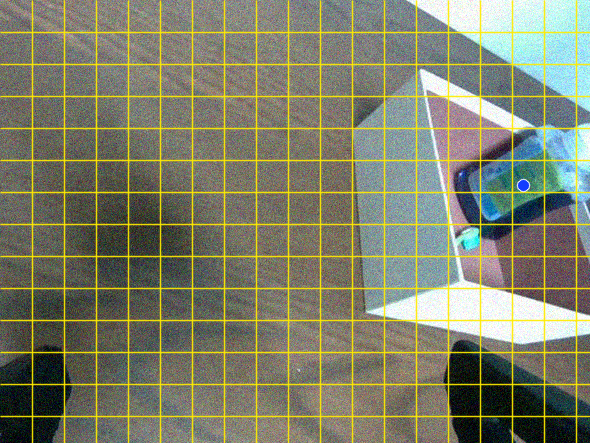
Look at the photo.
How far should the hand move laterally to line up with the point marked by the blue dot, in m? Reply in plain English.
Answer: The horizontal offset in the image from the tool tip to the point marked by the blue dot is 0.256 metres to the right.
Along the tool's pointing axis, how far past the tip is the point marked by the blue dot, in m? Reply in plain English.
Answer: In the gripper's forward direction, the gap from the tips to the point marked by the blue dot measures 0.276 metres.
